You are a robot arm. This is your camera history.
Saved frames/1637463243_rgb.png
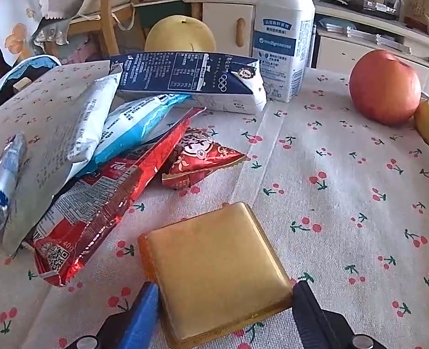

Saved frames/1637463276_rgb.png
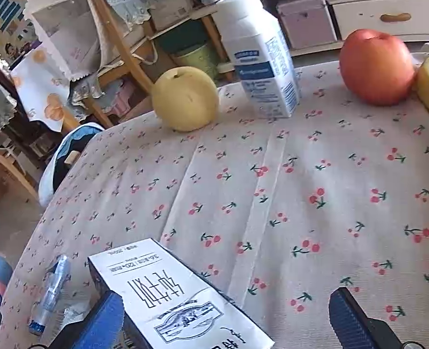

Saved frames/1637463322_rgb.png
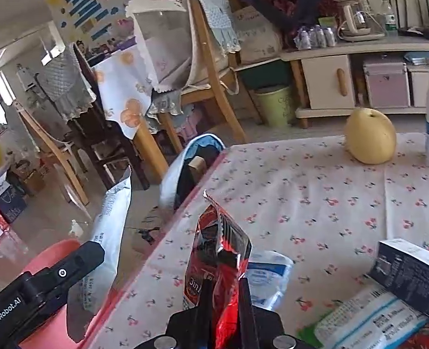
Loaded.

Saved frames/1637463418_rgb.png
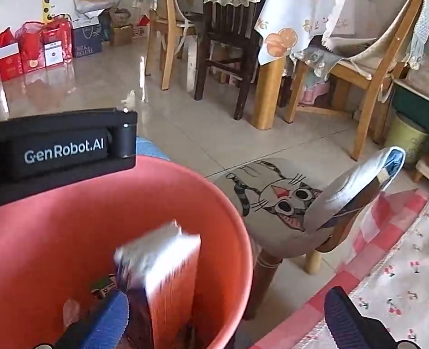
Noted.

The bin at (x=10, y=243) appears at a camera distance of 19.2cm.
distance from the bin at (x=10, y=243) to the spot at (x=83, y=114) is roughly 18.5cm
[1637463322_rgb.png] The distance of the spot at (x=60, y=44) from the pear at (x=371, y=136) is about 516.1cm.
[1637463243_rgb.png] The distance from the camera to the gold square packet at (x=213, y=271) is 11.8cm.
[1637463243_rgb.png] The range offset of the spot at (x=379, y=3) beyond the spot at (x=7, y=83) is 58.1cm.
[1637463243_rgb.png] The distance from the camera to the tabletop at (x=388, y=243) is 14.5cm.
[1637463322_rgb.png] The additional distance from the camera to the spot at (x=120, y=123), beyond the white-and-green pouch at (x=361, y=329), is 118.3cm.
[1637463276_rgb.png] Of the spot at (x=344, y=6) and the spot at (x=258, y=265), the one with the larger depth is the spot at (x=344, y=6).
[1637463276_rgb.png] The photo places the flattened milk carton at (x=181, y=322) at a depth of 13.3cm.
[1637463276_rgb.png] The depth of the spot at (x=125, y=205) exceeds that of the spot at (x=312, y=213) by 11.9cm.
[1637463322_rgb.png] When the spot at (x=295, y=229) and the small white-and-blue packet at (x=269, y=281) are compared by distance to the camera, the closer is the small white-and-blue packet at (x=269, y=281).
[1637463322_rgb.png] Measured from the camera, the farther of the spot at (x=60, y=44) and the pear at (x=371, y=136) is the spot at (x=60, y=44).
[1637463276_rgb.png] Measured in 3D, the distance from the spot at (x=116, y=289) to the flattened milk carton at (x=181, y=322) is 4.6cm.
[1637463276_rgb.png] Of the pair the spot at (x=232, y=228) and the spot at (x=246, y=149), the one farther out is the spot at (x=246, y=149).
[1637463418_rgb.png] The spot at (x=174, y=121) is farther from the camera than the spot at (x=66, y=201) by 116.5cm.
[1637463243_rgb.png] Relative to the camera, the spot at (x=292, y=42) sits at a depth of 23.3cm.
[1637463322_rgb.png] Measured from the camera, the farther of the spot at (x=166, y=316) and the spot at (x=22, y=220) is the spot at (x=22, y=220).
